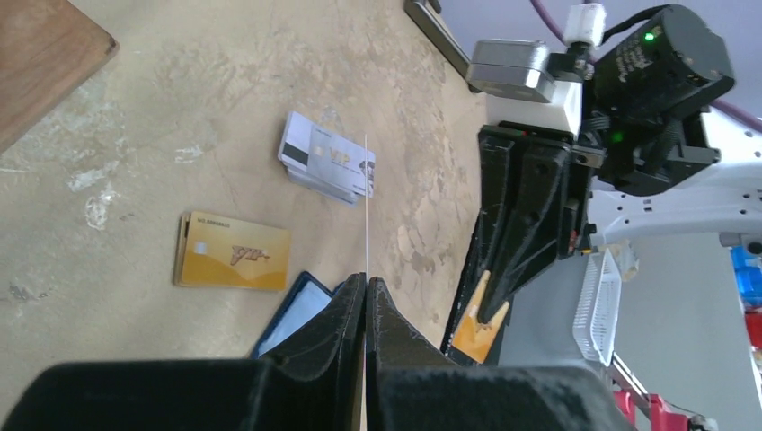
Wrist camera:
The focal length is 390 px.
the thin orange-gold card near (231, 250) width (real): 2.1 inches
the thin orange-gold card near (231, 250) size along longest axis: 3.4 inches
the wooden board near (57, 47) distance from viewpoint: 9.7 inches
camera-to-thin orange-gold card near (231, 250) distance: 12.0 inches
